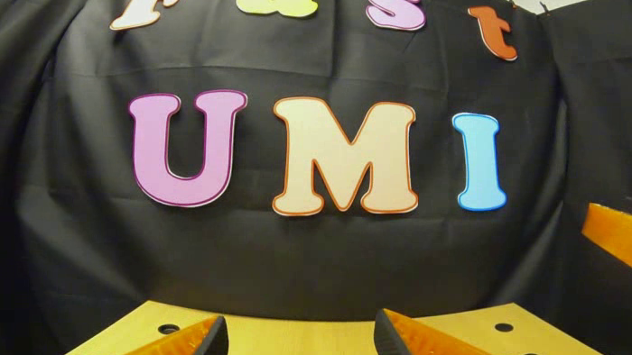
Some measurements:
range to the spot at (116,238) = 62cm.
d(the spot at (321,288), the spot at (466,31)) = 97cm.
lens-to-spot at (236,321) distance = 63cm.
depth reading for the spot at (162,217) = 63cm.
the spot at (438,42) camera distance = 71cm.
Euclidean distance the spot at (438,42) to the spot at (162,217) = 93cm.
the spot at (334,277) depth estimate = 65cm.
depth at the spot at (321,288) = 66cm.
